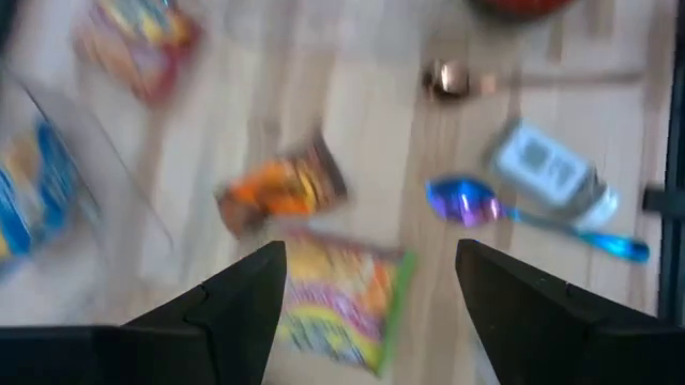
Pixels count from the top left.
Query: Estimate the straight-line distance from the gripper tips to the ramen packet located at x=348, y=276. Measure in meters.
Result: 0.199 m
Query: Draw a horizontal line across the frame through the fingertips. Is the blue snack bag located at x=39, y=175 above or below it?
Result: above
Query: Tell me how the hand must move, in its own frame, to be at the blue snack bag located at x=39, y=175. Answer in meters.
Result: left: 0.313 m / down: 0.041 m / forward: 0.227 m
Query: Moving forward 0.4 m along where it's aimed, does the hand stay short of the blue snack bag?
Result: no
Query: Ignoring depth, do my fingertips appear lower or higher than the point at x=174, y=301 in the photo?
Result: higher
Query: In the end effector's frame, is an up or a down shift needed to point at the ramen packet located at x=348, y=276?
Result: down
